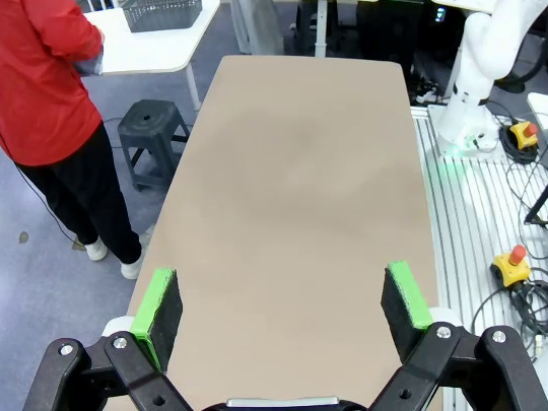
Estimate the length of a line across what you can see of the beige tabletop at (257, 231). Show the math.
Actual size ≈ 59.4 cm
Opposite edges: (155, 234), (430, 227)
Apparent size = √((430 − 155)² + (234 − 227)²) = 275 px
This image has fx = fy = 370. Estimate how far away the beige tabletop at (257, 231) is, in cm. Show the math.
Distance = focal length × actual size / apparent size = 370 × 59.4 / 275 = 79.9 cm
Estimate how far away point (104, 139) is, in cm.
107.5
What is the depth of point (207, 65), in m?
2.78
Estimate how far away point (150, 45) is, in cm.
130.3
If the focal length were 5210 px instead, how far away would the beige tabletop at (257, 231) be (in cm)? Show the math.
Distance = focal length × actual size / apparent size = 5210 × 59.4 / 275 = 1125.4 cm
